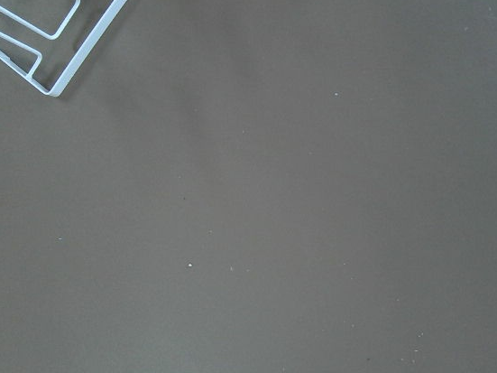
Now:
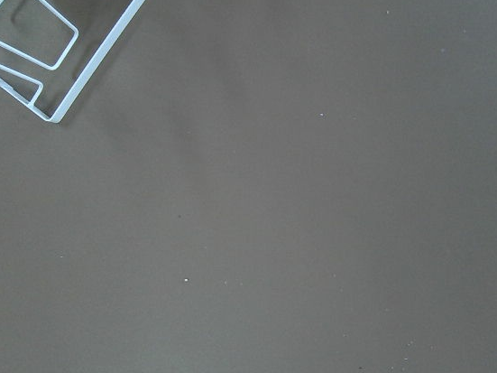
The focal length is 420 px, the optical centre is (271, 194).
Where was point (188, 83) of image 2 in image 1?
[197, 57]
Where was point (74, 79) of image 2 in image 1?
[75, 49]
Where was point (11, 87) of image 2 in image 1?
[8, 57]
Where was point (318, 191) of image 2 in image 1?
[331, 175]
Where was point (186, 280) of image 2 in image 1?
[190, 265]
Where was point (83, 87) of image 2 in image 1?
[84, 58]
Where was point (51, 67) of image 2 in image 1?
[51, 36]
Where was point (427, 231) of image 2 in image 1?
[444, 219]
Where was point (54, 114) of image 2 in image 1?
[53, 87]
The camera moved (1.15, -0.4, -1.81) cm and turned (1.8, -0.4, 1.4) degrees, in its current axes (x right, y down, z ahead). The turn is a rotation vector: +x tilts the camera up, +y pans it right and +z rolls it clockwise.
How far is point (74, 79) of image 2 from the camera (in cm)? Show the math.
In image 1: (75, 49)
Lens distortion: small
Corrected for the turn = (75, 49) rotated by (-1.8, 0.4, -1.4) degrees = (77, 69)
Parallax in y = 69 - 79 = -10 px
Pixels from centre = 69 - 194 = -125 px
Depth = (focal length * move down - pixels from centre * move ahead) / parallax = (420 * (-0.4) - (-125) * (-1.81)) / (-10) = (-168 - 226.25) / (-10) = -394.25 / (-10) = 39.4 cm
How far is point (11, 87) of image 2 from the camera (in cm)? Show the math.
In image 1: (8, 57)
Lens distortion: small
Corrected for the turn = (8, 57) rotated by (-1.8, 0.4, -1.4) degrees = (11, 78)
Parallax in y = 78 - 87 = -9 px, too small to triangulate
Depth ~ 40.4 cm
